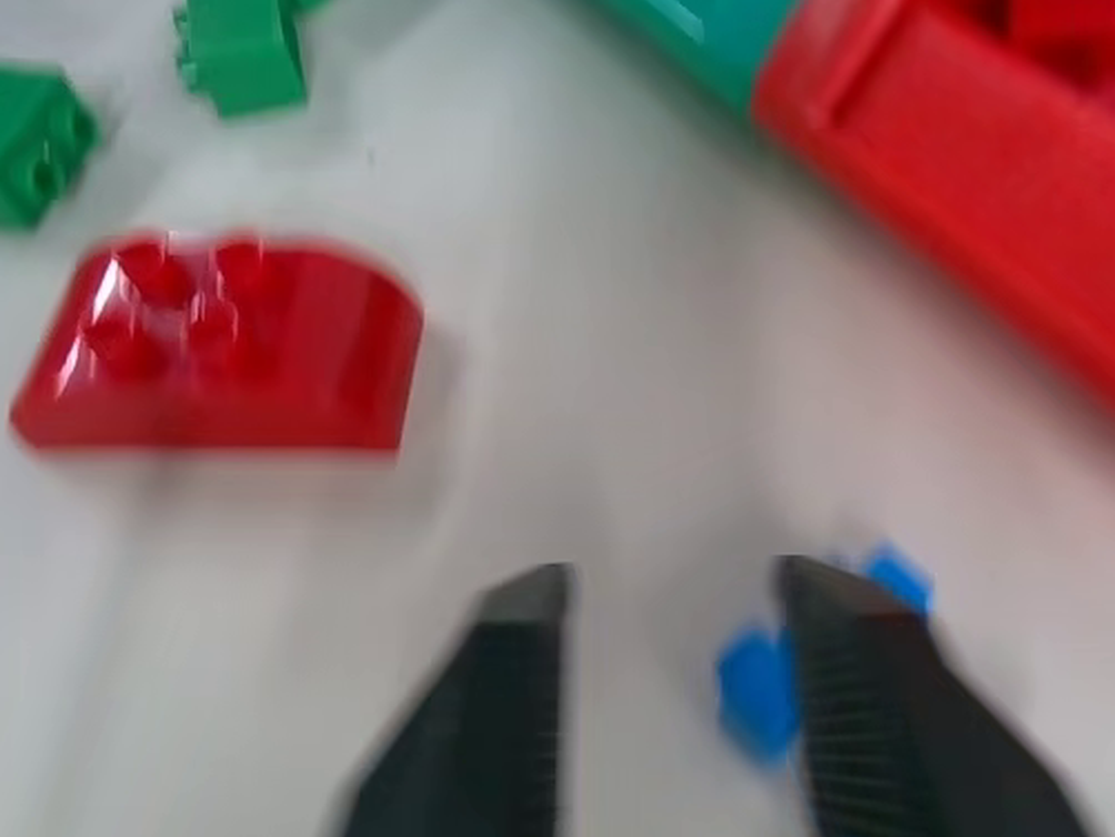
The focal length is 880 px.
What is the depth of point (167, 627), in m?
0.15
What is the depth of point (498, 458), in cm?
15.9
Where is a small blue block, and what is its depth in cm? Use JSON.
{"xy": [756, 680], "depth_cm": 11.1}
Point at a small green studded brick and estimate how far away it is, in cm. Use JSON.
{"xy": [14, 132], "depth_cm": 16.8}
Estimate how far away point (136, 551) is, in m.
0.15
